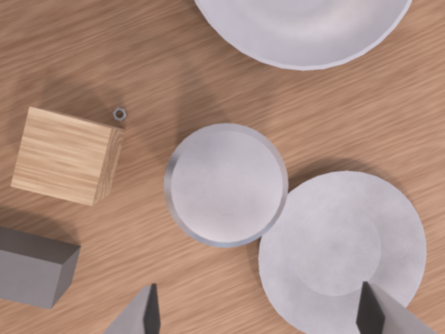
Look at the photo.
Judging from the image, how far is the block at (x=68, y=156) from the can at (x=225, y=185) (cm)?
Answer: 12.1 cm
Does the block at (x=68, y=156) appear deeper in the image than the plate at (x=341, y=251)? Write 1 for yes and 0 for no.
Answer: 0
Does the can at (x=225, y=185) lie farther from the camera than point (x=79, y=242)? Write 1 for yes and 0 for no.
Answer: 0
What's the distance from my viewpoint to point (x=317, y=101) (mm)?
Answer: 319 mm
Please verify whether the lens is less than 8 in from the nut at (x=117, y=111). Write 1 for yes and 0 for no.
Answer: 0
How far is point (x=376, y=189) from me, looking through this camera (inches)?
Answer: 12.3 in
